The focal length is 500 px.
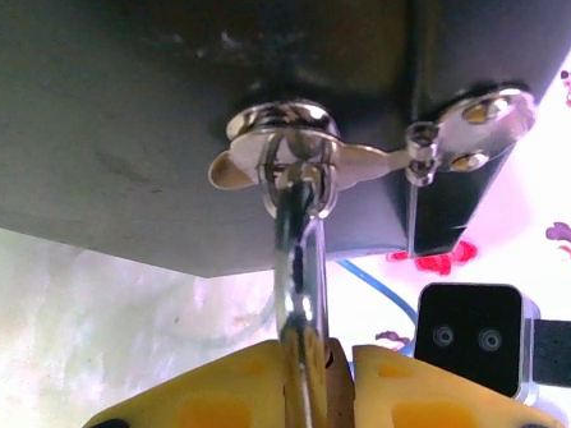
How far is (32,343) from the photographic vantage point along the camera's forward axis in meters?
0.161

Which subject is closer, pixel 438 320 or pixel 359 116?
pixel 359 116

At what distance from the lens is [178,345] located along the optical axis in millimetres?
261

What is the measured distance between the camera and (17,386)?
0.516 feet

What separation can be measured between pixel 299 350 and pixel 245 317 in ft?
0.982

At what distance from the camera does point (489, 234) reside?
642mm

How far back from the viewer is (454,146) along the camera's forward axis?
7.7cm

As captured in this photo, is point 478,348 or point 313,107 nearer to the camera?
point 313,107

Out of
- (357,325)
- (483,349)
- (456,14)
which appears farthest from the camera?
(357,325)

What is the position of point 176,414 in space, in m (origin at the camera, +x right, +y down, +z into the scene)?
(-0.015, 0.028, 0.073)

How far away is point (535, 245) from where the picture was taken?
0.626 meters

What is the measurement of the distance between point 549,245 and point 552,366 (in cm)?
50.8

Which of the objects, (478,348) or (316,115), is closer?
(316,115)

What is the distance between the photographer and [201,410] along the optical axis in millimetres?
72

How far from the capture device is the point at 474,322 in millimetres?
191

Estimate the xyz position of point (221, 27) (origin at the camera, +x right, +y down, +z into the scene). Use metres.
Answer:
(-0.007, -0.021, 0.056)

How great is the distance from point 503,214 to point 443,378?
0.628m

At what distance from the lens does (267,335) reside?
423 mm

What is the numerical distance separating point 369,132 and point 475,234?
619 millimetres

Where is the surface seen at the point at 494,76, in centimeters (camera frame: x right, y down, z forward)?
(2.8, -1.8, 6.3)

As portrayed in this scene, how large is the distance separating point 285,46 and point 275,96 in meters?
0.010

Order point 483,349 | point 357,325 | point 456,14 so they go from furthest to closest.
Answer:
point 357,325 > point 483,349 > point 456,14
